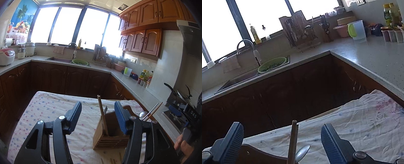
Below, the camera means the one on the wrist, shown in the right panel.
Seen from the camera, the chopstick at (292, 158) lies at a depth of 0.157 m.
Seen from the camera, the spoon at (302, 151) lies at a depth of 0.192 m.
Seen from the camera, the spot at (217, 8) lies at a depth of 1.644 m.
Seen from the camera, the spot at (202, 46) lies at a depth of 1.754 m.
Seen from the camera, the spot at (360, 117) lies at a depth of 0.440 m.
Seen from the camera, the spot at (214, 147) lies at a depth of 0.077 m.
